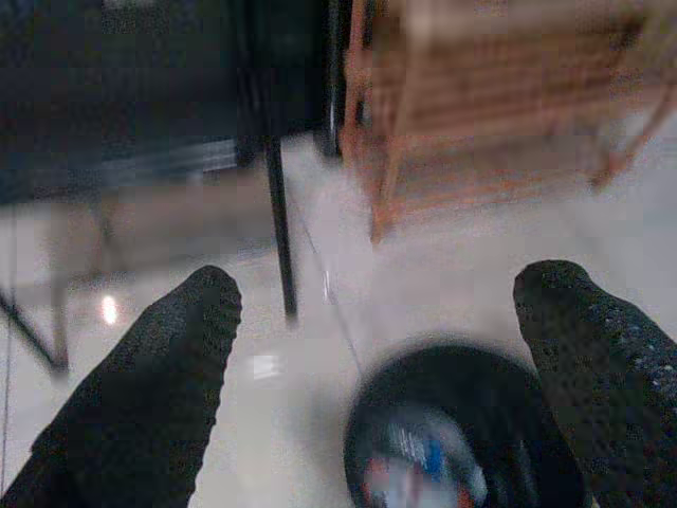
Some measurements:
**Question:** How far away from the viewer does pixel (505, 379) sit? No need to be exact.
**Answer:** 20 inches

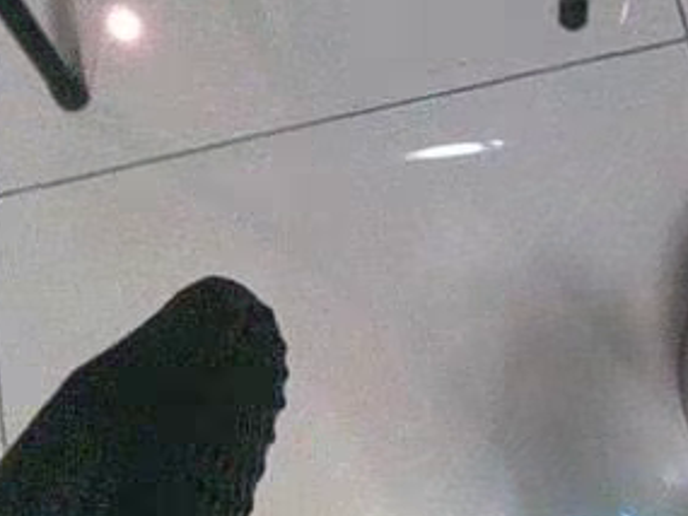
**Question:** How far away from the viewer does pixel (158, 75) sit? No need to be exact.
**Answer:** 30 inches

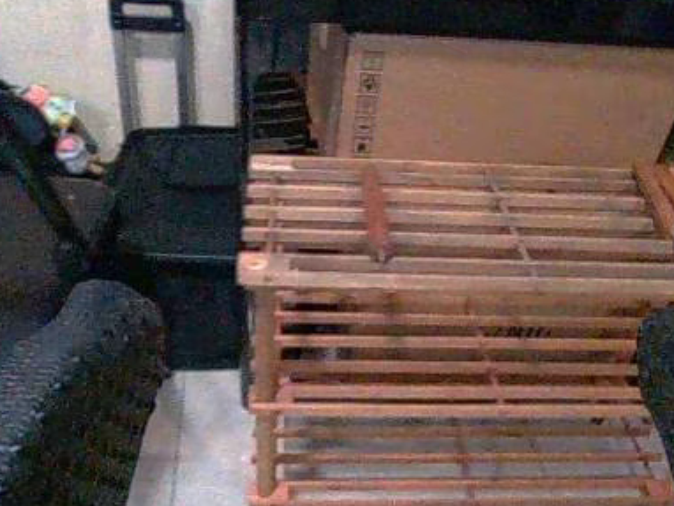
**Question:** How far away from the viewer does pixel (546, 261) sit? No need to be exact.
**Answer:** 28 inches

